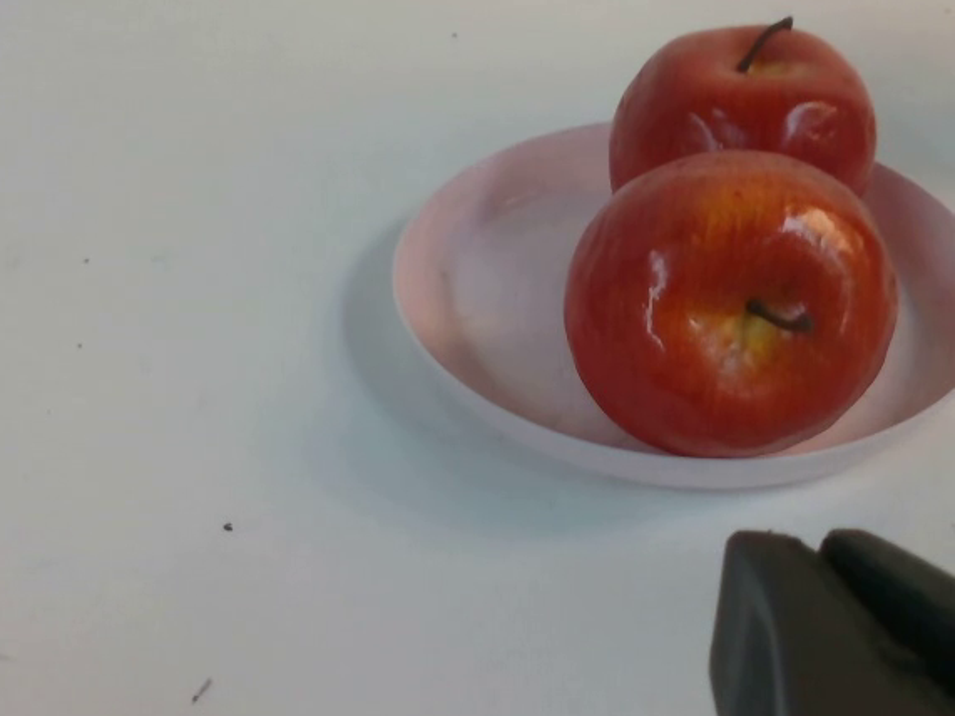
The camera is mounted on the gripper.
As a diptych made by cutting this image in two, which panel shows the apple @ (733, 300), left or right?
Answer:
right
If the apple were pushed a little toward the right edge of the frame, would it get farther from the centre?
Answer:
yes
